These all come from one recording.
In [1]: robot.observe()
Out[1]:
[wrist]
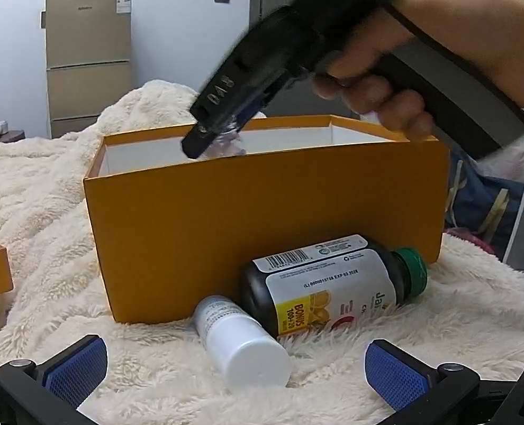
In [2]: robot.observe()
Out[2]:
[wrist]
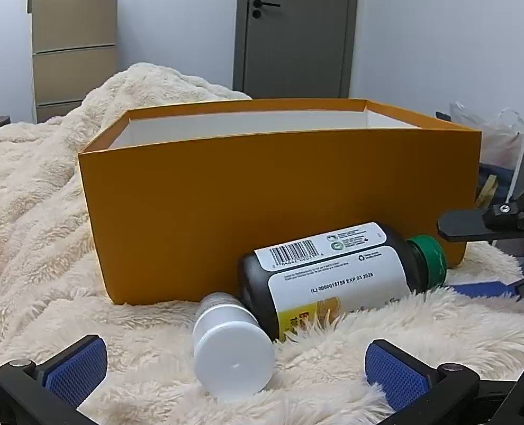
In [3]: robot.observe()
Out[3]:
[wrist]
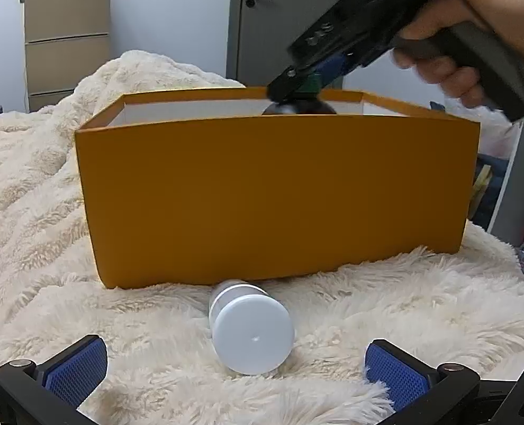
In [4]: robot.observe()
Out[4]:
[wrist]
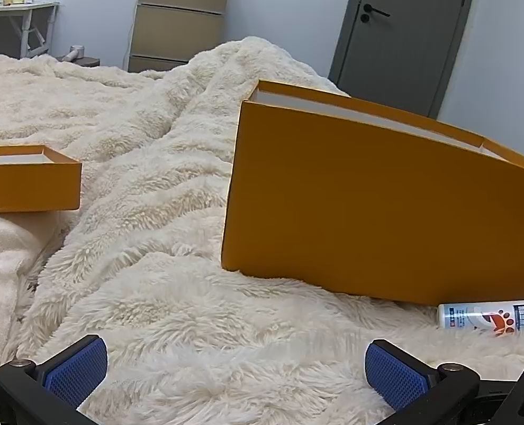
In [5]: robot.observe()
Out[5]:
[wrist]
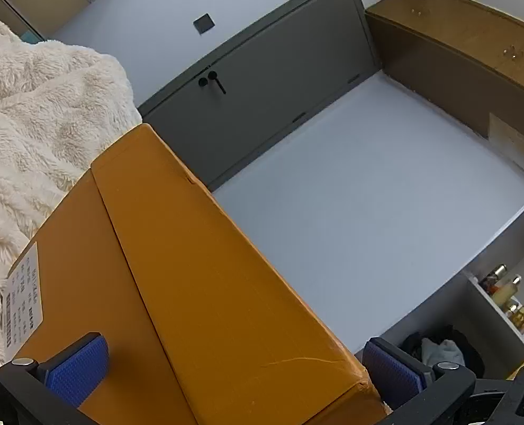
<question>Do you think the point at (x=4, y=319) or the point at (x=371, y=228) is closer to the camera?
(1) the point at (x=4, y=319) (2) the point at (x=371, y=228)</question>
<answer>(1) the point at (x=4, y=319)</answer>
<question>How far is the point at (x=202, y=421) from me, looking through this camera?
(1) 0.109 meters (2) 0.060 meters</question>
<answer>(1) 0.109 meters</answer>
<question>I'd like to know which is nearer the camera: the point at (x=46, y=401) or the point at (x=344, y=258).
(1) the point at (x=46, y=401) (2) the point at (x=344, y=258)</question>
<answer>(1) the point at (x=46, y=401)</answer>
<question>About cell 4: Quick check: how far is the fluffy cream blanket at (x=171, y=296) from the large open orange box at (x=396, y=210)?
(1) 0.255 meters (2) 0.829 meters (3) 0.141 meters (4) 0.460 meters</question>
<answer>(3) 0.141 meters</answer>
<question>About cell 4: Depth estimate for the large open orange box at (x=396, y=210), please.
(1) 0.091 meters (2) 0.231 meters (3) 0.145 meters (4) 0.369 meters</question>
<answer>(2) 0.231 meters</answer>
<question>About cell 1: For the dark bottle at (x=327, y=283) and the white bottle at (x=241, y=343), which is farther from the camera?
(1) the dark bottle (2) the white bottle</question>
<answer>(1) the dark bottle</answer>
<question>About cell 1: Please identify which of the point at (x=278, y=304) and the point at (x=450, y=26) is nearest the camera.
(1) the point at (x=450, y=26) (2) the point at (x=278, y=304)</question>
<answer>(1) the point at (x=450, y=26)</answer>
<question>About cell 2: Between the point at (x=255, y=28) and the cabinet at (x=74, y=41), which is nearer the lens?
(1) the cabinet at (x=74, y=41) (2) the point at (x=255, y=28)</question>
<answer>(1) the cabinet at (x=74, y=41)</answer>
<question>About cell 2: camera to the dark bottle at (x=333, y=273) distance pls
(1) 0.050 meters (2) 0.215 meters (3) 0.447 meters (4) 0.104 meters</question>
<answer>(2) 0.215 meters</answer>
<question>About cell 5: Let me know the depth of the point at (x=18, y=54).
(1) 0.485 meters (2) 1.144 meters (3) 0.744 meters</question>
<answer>(1) 0.485 meters</answer>
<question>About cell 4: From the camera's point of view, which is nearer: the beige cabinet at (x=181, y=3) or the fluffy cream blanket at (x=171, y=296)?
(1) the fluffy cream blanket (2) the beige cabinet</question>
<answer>(1) the fluffy cream blanket</answer>
